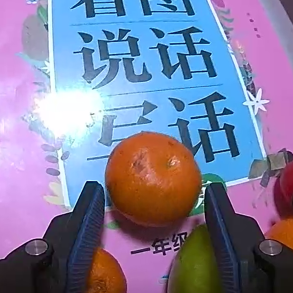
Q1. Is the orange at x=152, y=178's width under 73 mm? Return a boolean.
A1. True

